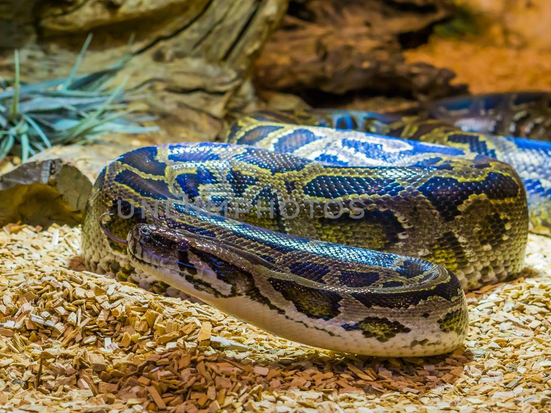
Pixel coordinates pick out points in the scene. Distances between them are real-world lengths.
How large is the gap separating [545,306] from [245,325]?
242 cm

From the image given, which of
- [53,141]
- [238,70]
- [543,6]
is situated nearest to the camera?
[53,141]

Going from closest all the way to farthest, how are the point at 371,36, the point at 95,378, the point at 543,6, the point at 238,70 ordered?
the point at 95,378, the point at 238,70, the point at 371,36, the point at 543,6

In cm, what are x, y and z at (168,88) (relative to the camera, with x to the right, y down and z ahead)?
(-147, -163, 881)

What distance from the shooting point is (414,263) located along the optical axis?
4.59 meters

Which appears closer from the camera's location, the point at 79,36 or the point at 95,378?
the point at 95,378

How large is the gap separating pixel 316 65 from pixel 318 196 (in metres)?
5.50

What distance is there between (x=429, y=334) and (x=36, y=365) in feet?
7.86

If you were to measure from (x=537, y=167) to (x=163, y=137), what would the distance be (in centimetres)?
438

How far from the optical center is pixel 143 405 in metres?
3.51

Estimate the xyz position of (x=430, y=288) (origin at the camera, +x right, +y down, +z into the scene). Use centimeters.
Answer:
(97, 51, 411)

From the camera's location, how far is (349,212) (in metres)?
5.26

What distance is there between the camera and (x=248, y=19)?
9.04m

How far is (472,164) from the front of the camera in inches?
225

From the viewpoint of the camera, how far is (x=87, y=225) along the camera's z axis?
17.4ft

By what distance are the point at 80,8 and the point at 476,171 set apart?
5.48 meters

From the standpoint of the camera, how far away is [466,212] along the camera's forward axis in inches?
210

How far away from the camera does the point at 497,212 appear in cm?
547

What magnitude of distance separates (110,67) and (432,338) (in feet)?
19.8

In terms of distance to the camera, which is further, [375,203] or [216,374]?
[375,203]

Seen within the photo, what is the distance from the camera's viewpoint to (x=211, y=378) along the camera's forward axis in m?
3.74

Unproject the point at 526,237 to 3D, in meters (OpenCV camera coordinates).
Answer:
(2.22, 0.27, 5.87)

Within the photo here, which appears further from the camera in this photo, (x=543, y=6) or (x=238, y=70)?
(x=543, y=6)
